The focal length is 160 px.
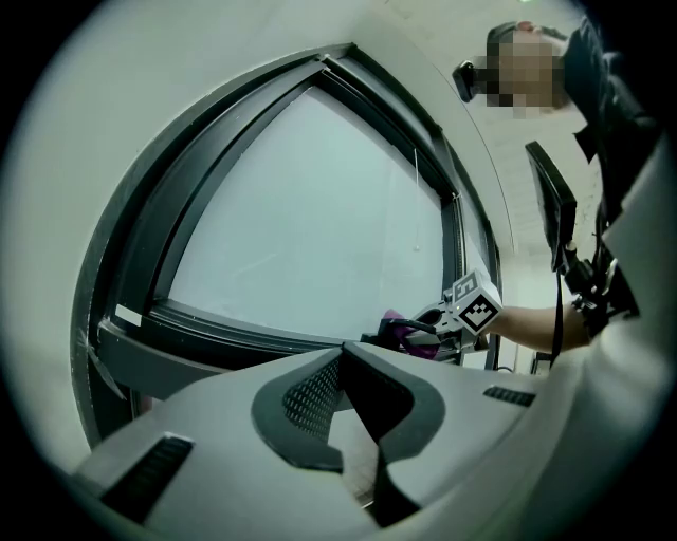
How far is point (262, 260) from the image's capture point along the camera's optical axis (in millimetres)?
252

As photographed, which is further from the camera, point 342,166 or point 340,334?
point 342,166

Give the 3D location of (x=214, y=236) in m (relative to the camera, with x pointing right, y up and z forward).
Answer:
(-0.197, 0.054, 0.210)

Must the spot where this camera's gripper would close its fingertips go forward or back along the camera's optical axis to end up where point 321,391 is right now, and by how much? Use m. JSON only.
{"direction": "back", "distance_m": 0.032}

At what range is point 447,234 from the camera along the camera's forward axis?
2.167ft

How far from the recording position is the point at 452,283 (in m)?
0.592

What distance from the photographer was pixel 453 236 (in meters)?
0.641

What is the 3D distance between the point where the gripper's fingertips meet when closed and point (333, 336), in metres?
0.219

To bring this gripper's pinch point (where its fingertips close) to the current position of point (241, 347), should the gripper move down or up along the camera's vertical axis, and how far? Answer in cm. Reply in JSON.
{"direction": "down", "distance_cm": 3.3}

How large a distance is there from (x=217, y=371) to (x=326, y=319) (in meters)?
0.204

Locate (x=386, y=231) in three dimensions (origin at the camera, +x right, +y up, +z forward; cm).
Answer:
(13.3, 11.0, 43.7)

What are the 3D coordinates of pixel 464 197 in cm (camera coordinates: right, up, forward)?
(116.8, 68.9, 119.3)

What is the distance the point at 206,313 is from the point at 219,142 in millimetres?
240

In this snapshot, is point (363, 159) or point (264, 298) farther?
point (363, 159)

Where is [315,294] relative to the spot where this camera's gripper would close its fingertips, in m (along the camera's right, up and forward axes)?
(-0.054, 0.008, 0.190)

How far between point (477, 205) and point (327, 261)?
83.87 inches

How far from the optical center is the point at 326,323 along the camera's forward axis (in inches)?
12.02

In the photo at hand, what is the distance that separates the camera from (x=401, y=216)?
0.491 meters

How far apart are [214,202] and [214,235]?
5.7cm

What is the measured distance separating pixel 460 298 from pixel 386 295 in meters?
0.197

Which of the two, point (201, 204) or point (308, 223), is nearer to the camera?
point (201, 204)

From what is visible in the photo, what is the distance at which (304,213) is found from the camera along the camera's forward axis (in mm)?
303

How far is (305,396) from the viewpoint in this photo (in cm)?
6.6

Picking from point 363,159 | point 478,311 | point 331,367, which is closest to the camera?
point 331,367

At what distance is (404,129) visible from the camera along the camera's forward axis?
1.570ft

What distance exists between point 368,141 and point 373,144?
0.025m

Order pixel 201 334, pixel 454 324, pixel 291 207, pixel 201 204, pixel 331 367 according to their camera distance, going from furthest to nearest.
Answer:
pixel 291 207 > pixel 454 324 > pixel 201 204 > pixel 201 334 > pixel 331 367
